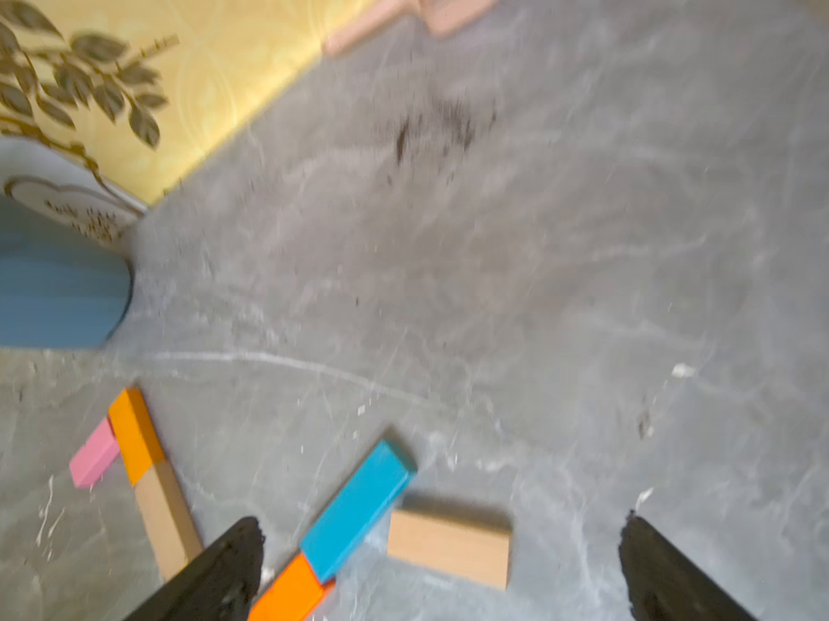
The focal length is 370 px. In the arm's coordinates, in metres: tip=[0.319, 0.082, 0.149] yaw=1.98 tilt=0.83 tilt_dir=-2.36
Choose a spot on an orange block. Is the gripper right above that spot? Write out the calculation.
Orange block: pixel (129, 416)
Spot straight below the gripper: (523, 486)
Gap right in the picture ≈ -0.359 m
Gap up in the picture ≈ 0.044 m
Picture right, in the arm's axes = (cos(yaw), sin(yaw)) = (cos(1.98), sin(1.98)) = (-0.398, 0.917)
Picture up, in the arm's axes = (-sin(yaw), cos(yaw)) = (-0.917, -0.398)
Move = gap right × picture right + gap up × picture up = -0.359 × (-0.398, 0.917) + 0.044 × (-0.917, -0.398) = (0.103, -0.347) m
New position = tip + move = (0.319, 0.082) + (0.103, -0.347) = (0.422, -0.265) m
Length of the move = √(0.103² + (-0.347)²) = 0.362 m
Lined up (within 0.02 m)? 0.362 ≥ 0.02, so no
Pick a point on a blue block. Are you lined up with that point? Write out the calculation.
Blue block: pixel (386, 470)
Spot straight below the gripper: (523, 486)
Gap right in the picture ≈ -0.085 m
Gap up in the picture ≈ 0.007 m
Picture right, in the arm's axes = (cos(yaw), sin(yaw)) = (cos(1.98), sin(1.98)) = (-0.398, 0.917)
Picture up, in the arm's axes = (-sin(yaw), cos(yaw)) = (-0.917, -0.398)
Move = gap right × picture right + gap up × picture up = -0.085 × (-0.398, 0.917) + 0.007 × (-0.917, -0.398) = (0.027, -0.081) m
New position = tip + move = (0.319, 0.082) + (0.027, -0.081) = (0.346, 0.001) m
Length of the move = √(0.027² + (-0.081)²) = 0.085 m
Lined up (within 0.02 m)? 0.085 ≥ 0.02, so no
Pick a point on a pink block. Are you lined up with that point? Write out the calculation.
Pink block: pixel (100, 450)
Spot straight below the gripper: (523, 486)
Gap right in the picture ≈ -0.395 m
Gap up in the picture ≈ 0.016 m
Picture right, in the arm's axes = (cos(yaw), sin(yaw)) = (cos(1.98), sin(1.98)) = (-0.398, 0.917)
Picture up, in the arm's axes = (-sin(yaw), cos(yaw)) = (-0.917, -0.398)
Move = gap right × picture right + gap up × picture up = -0.395 × (-0.398, 0.917) + 0.016 × (-0.917, -0.398) = (0.143, -0.369) m
New position = tip + move = (0.319, 0.082) + (0.143, -0.369) = (0.462, -0.287) m
Length of the move = √(0.143² + (-0.369)²) = 0.396 m
Lined up (within 0.02 m)? 0.396 ≥ 0.02, so no
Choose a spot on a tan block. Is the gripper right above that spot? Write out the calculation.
Tan block: pixel (158, 495)
Spot straight below the gripper: (523, 486)
Gap right in the picture ≈ -0.301 m
Gap up in the picture ≈ -0.017 m
Picture right, in the arm's axes = (cos(yaw), sin(yaw)) = (cos(1.98), sin(1.98)) = (-0.398, 0.917)
Picture up, in the arm's axes = (-sin(yaw), cos(yaw)) = (-0.917, -0.398)
Move = gap right × picture right + gap up × picture up = -0.301 × (-0.398, 0.917) + (-0.017) × (-0.917, -0.398) = (0.135, -0.269) m
New position = tip + move = (0.319, 0.082) + (0.135, -0.269) = (0.454, -0.187) m
Length of the move = √(0.135² + (-0.269)²) = 0.301 m
Lined up (within 0.02 m)? 0.301 ≥ 0.02, so no
